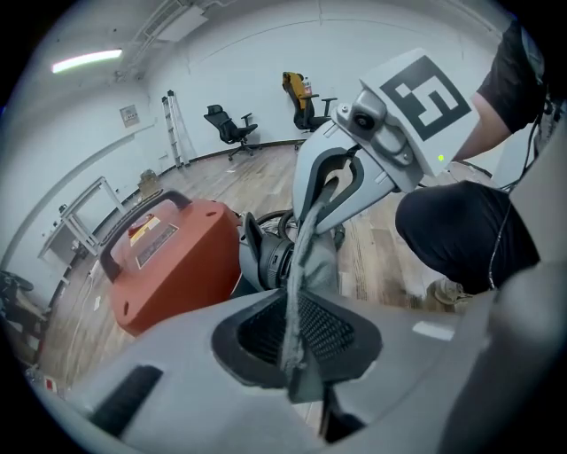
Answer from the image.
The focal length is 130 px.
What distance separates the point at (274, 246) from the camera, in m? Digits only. 0.149
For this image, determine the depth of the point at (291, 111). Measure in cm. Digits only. 191.2
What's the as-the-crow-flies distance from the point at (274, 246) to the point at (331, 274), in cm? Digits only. 7.2
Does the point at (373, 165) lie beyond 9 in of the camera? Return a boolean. false
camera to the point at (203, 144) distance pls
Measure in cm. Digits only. 266.6
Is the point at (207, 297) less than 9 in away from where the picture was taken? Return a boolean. true
